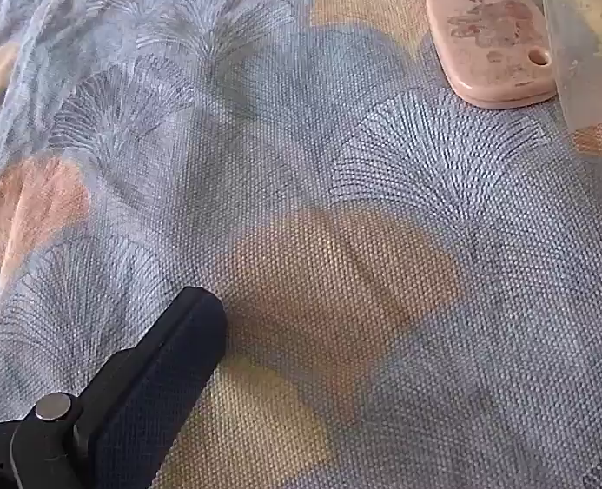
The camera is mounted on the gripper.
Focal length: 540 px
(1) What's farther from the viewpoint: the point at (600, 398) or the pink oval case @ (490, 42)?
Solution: pink oval case @ (490, 42)
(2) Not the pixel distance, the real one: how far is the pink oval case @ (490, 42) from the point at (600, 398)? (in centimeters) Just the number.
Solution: 9.7
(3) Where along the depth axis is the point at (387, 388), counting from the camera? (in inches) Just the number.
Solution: 4.4
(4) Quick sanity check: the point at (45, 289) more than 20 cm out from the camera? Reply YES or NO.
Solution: NO
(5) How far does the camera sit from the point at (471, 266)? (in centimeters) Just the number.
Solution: 11.8
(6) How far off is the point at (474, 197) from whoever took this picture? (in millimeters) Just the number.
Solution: 125
